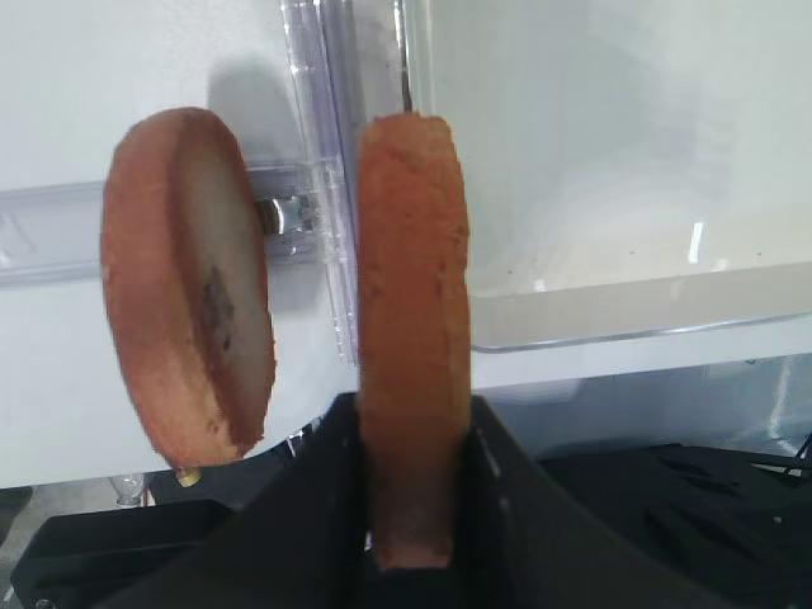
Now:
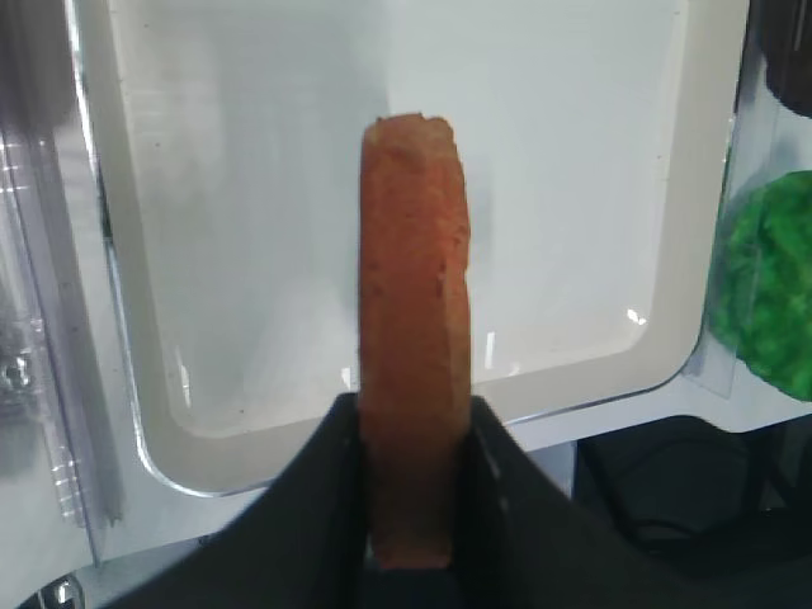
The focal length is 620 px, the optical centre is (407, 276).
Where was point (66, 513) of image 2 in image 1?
[342, 354]
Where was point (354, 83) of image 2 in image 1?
out of view
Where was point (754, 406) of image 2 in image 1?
out of view
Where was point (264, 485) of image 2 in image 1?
[535, 348]
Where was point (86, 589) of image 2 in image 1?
hidden
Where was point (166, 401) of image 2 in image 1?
hidden
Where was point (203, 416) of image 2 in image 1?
[472, 273]
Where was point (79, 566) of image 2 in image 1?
hidden
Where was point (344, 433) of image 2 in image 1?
on the gripper
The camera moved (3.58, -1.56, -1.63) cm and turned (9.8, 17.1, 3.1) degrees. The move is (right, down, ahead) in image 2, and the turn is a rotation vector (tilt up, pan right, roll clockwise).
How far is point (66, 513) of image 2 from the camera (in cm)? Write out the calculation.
Same point in image 1: (342, 354)
Lens distortion: small
Corrected for the turn = (342, 354) rotated by (-9.8, -17.1, -3.1) degrees = (144, 487)
Parallax in x = 144 - 66 = 78 px
Pixels from centre = 144 - 407 = -263 px
Depth = (focal length × move right - pixels from centre × move ahead) / parallax = (620 × 3.58 - (-263) × (-1.63)) / 78 = (2219.6 - 428.69) / 78 = 1790.91 / 78 = 23.0 cm
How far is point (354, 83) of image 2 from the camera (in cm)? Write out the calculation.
Same point in image 1: out of view, so can't triangulate
Depth ≈ 22.8 cm
